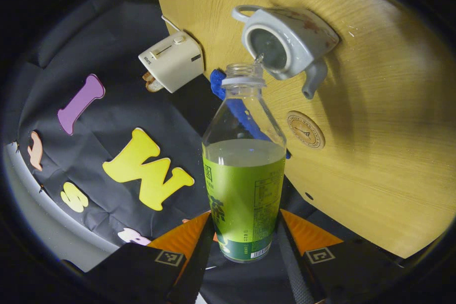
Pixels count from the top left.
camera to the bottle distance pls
3.6 in

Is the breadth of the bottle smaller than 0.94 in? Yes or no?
No

